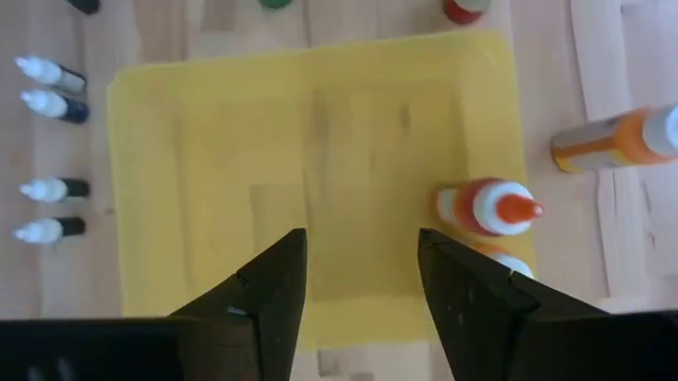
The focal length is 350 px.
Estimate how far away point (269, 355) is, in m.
0.066
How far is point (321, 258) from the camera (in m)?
0.275
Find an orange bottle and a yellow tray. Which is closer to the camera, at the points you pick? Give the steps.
Orange bottle: pixel (489, 206), depth ≈ 17.5 cm
Yellow tray: pixel (265, 168), depth ≈ 27.9 cm
Compare the depths: 17.5 < 27.9
Answer: orange bottle
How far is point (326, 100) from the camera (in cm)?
27.9
